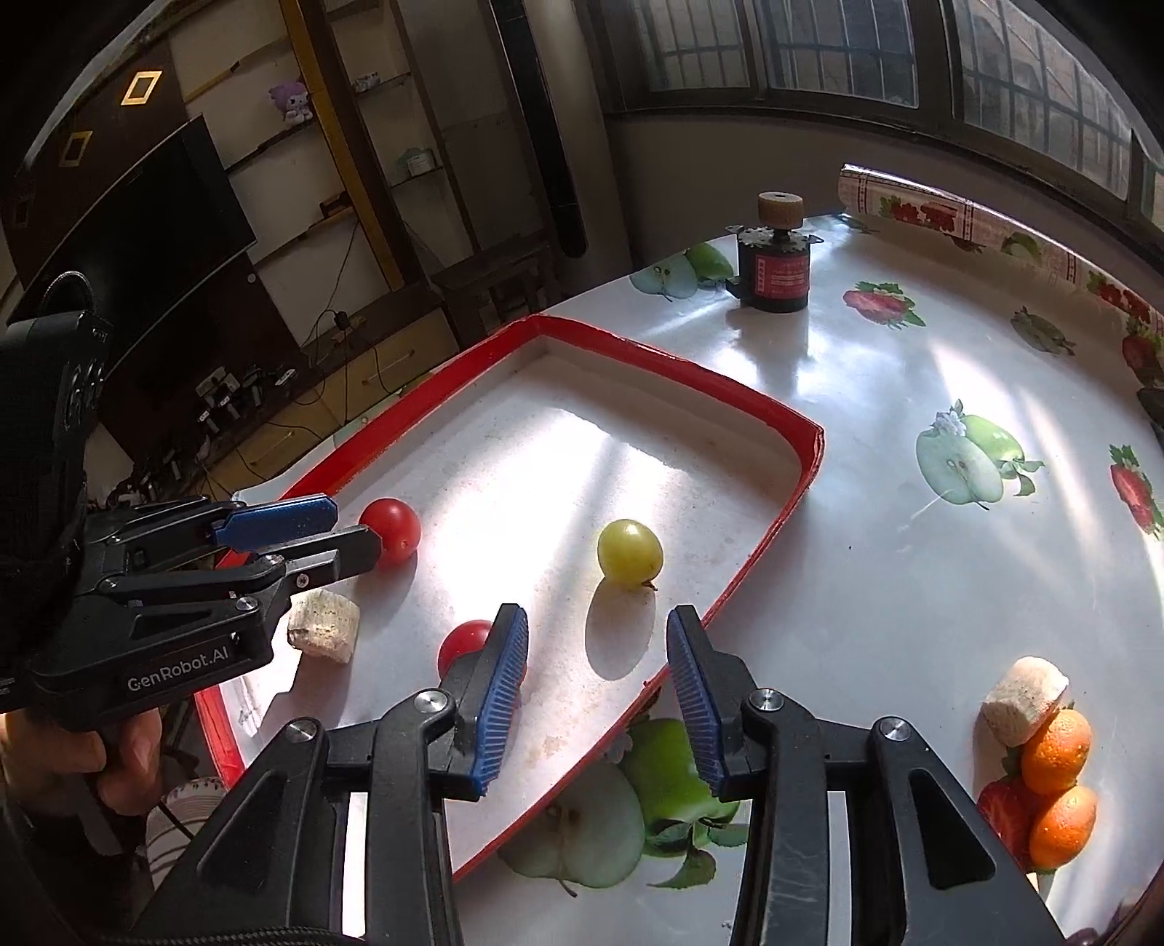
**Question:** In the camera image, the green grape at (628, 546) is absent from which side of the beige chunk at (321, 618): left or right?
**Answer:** left

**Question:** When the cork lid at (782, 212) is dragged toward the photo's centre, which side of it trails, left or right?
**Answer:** right

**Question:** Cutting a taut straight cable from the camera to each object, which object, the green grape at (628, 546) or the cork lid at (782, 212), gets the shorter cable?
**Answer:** the green grape

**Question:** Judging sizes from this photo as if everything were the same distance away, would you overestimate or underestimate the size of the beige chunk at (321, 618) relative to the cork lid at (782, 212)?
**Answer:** overestimate

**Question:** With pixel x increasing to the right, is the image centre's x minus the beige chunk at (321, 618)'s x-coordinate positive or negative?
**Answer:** positive

